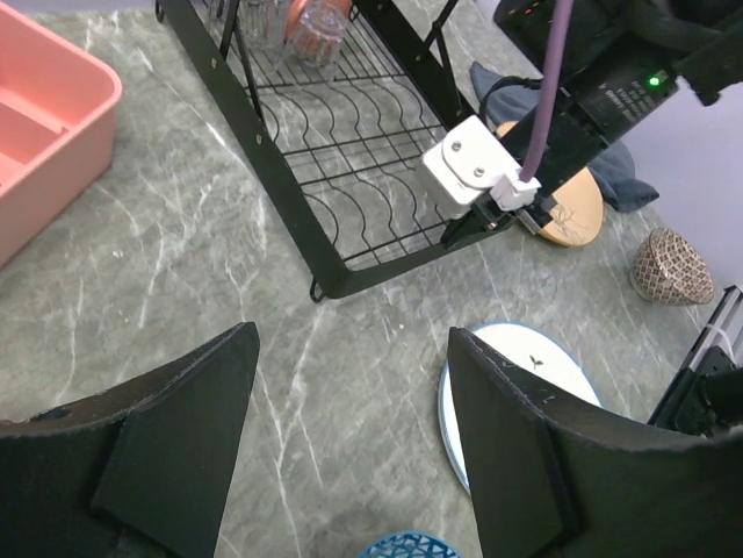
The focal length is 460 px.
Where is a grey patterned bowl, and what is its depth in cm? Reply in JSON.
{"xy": [669, 273], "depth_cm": 58.9}
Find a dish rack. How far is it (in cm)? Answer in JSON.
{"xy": [333, 150], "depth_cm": 51.9}
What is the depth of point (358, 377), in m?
0.40
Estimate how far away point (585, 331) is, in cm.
55.8
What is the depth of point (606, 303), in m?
0.60
